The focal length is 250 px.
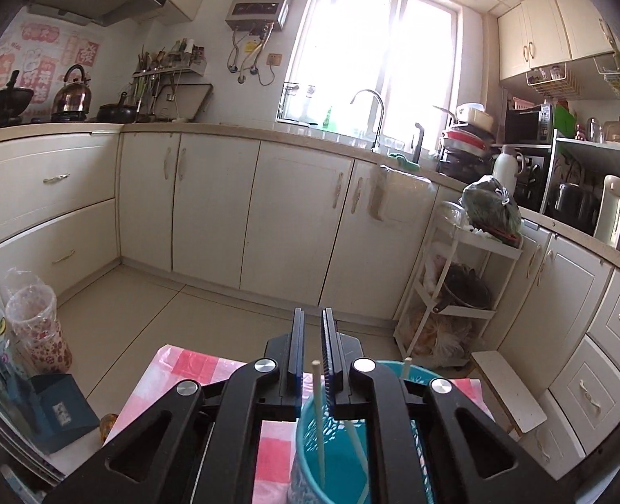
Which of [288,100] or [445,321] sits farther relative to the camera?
[288,100]

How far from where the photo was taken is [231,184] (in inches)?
37.80

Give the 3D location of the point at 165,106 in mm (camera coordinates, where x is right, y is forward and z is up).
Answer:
(-895, 1173, 901)

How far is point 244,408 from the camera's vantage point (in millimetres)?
56

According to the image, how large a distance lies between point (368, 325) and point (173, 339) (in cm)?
88.0

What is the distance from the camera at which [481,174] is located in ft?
3.711

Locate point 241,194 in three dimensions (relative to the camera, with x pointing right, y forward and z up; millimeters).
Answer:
(-275, 975, 231)

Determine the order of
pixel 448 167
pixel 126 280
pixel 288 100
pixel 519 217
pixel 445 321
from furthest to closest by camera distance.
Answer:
pixel 288 100, pixel 448 167, pixel 126 280, pixel 445 321, pixel 519 217

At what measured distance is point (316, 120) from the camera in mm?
1385

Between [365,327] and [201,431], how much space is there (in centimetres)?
118.4

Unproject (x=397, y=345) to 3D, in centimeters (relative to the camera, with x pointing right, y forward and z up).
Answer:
(40.4, 106.0, -43.0)

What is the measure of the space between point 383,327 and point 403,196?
0.670 meters

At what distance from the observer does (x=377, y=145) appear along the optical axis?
1251mm

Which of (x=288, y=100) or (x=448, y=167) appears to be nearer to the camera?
(x=448, y=167)

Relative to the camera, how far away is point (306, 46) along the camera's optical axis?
1221mm

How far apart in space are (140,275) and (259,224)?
0.741m

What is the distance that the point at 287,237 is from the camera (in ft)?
3.369

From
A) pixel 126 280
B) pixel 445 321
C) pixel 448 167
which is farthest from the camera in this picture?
pixel 448 167

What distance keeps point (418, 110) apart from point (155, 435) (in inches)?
70.00

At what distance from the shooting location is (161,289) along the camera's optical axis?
1.082m

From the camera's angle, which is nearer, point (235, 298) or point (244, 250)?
point (244, 250)

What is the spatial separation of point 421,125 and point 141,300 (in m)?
1.675

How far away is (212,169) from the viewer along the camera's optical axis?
93.9 centimetres
